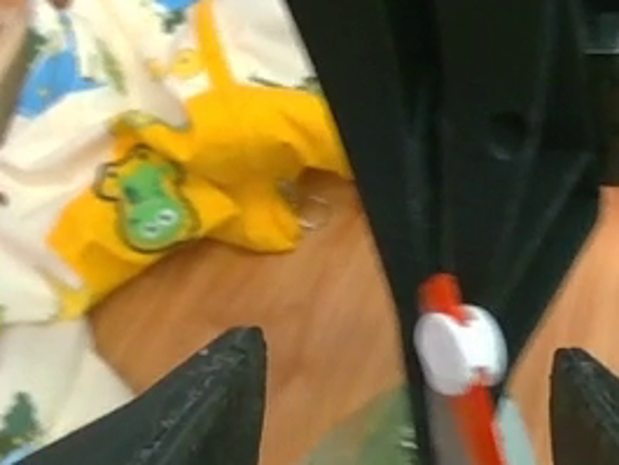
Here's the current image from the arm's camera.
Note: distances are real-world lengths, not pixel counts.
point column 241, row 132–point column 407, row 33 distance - 320 millimeters
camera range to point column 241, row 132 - 484 millimeters
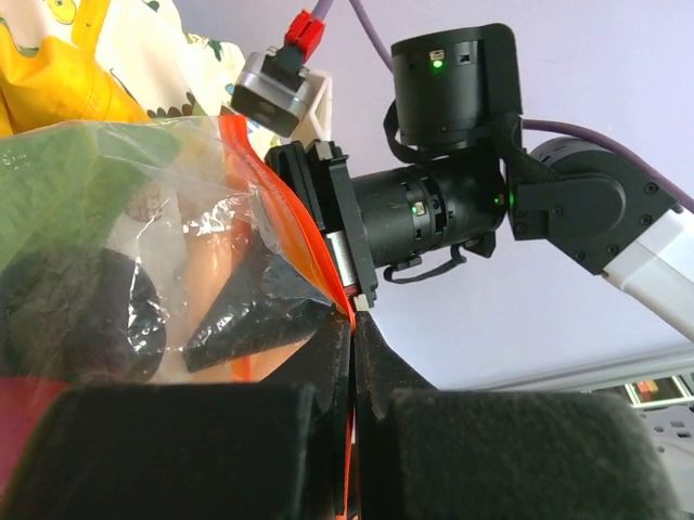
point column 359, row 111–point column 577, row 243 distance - 360 millimeters
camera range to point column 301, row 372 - 87 millimeters
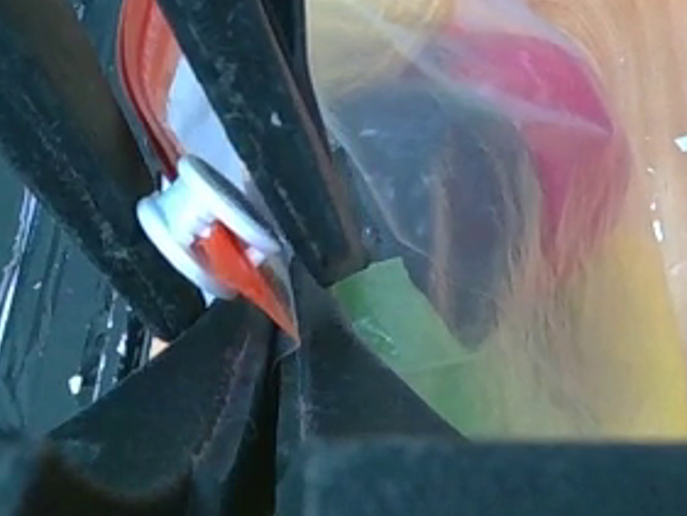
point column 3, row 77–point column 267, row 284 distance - 42 millimeters
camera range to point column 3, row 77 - 95 millimeters
